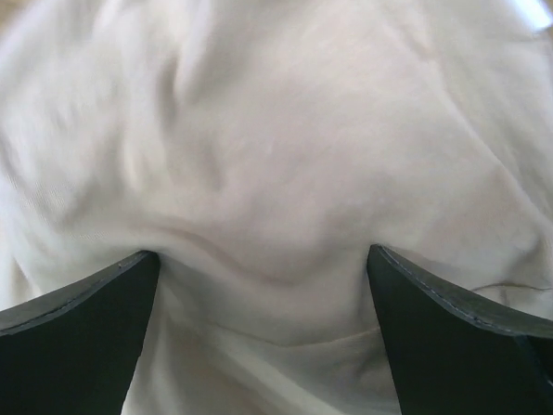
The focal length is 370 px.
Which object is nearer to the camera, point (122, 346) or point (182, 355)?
point (122, 346)

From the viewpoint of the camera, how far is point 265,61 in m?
0.15

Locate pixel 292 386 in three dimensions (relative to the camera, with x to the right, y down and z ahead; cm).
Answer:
(0.6, 6.9, 14.1)

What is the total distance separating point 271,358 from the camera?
142 millimetres

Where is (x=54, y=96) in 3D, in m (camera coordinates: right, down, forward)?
(-0.095, -0.047, 0.154)

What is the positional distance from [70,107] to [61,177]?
31 millimetres

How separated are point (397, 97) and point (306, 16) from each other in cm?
5.0

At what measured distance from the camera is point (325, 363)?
0.14 m

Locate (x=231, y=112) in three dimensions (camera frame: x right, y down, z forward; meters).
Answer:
(-0.018, -0.038, 0.149)

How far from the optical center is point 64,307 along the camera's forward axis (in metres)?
0.09

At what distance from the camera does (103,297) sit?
0.10 m

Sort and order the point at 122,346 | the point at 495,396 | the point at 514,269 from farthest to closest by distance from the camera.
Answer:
the point at 514,269
the point at 122,346
the point at 495,396

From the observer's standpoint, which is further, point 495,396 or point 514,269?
point 514,269

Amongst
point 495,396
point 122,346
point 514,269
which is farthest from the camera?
point 514,269

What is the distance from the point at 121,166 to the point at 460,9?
0.483ft

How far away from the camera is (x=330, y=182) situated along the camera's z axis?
144 mm

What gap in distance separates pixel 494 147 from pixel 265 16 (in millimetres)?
104

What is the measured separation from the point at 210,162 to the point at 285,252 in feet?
0.15

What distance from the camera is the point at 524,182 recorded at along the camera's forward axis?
13.9 centimetres

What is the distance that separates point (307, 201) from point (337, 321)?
1.89 inches

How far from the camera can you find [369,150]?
14.3 centimetres

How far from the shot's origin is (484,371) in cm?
6.7

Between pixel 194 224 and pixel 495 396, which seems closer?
pixel 495 396
